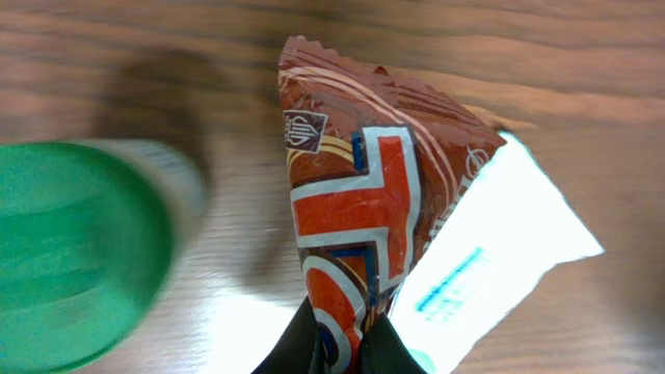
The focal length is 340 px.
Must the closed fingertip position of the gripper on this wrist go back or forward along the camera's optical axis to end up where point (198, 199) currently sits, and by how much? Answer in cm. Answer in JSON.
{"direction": "forward", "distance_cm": 7.0}

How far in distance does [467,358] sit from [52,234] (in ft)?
0.760

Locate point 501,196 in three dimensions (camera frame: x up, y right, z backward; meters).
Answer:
(-0.006, 0.102, -0.206)

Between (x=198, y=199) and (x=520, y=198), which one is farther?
(x=520, y=198)

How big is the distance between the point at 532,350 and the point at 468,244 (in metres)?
0.095

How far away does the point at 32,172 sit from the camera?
0.085m

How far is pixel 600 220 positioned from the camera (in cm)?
22.2

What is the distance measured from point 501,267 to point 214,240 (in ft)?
0.576

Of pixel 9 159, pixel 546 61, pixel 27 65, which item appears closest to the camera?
pixel 9 159

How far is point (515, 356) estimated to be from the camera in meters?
0.227

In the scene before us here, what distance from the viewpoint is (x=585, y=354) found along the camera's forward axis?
23.7 cm

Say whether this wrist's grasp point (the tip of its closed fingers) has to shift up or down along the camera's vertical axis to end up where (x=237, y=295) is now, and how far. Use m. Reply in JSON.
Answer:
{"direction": "down", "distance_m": 0.026}

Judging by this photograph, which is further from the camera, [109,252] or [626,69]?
[626,69]

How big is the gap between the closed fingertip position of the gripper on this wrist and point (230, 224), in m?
0.102

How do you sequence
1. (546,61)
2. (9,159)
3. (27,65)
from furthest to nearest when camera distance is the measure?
(546,61) > (27,65) > (9,159)

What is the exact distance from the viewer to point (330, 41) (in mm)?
175

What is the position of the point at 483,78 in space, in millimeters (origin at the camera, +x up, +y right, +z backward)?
(63, 85, -192)

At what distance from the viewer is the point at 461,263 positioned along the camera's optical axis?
0.684 feet

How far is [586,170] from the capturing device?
21.4cm

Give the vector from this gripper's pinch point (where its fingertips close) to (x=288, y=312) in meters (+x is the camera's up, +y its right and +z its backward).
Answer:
(-0.038, -0.026, -0.098)

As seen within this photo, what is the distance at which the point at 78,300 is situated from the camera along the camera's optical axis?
8.8cm

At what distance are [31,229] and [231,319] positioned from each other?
12.3cm

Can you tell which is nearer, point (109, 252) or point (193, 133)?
point (109, 252)

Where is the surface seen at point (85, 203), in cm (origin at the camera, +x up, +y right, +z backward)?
(-0.4, -6.4, -8.6)

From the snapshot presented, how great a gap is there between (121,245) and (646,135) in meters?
0.295

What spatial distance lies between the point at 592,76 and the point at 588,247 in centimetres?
11.1

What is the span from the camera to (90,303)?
0.089 metres
